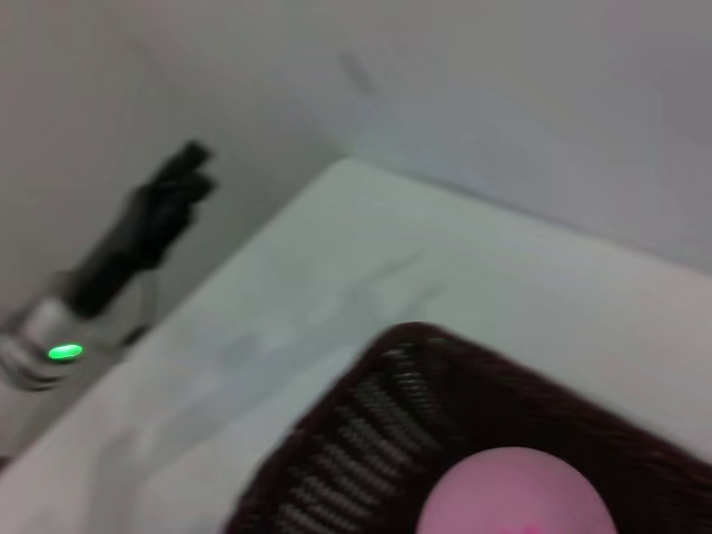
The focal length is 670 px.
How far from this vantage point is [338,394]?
37.3cm

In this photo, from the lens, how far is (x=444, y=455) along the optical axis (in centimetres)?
39.2

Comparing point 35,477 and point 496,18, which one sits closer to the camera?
point 496,18

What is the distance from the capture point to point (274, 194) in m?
0.847

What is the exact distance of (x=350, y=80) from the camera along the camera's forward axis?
1.592 feet

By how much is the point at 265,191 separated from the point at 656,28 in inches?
25.08

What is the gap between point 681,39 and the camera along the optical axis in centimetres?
26.1

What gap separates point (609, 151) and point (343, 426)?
20.5 cm

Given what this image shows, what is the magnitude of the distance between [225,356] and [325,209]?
170 mm

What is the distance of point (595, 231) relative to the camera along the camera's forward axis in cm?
43.1

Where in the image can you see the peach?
(513,494)

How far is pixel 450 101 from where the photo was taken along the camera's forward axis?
0.418 m

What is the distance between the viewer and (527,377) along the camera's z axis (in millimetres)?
333

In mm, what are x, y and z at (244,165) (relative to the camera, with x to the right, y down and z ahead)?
(-147, -127, 828)

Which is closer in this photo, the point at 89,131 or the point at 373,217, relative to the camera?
the point at 373,217

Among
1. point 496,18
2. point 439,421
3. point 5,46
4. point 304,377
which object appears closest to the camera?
point 496,18

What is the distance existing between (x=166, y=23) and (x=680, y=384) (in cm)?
54.1

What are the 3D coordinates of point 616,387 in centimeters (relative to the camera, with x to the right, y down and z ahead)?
(13.7, 6.5, 36.9)
